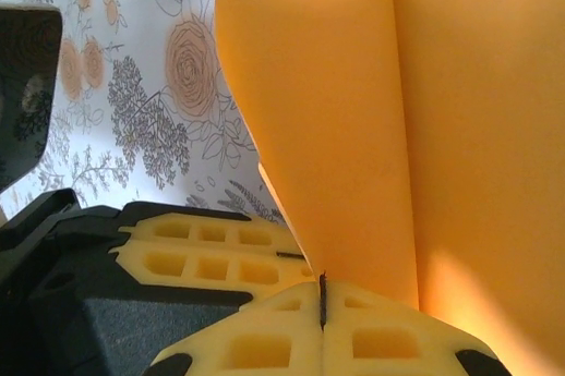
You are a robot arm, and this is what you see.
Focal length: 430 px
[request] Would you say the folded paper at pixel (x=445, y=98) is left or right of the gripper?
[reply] right
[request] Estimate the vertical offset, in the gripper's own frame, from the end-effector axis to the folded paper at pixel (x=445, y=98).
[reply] 38 mm up
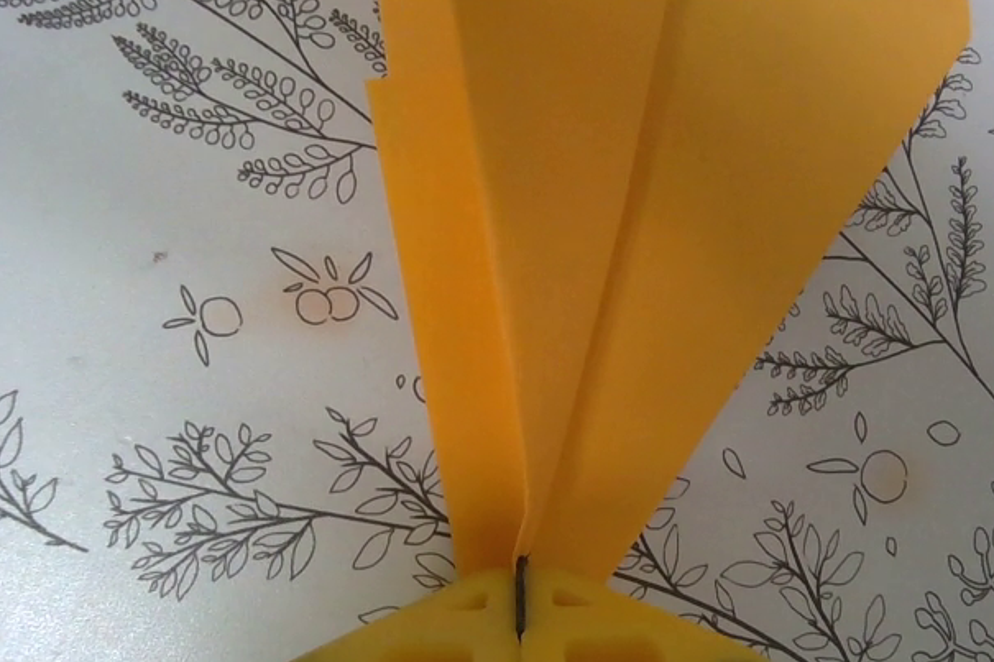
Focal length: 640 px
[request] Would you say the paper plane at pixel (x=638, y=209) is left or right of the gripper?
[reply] right
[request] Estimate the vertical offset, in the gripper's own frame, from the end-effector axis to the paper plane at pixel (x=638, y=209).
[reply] 50 mm up
